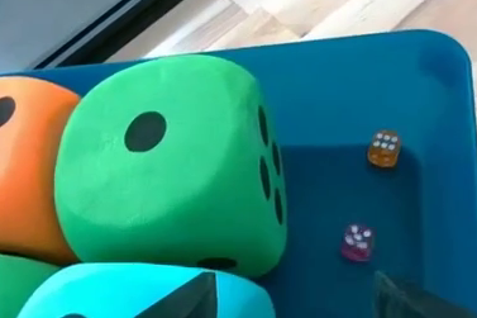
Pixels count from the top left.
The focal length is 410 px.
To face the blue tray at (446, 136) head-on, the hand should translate 6.9 centimeters right and 2.8 centimeters up.
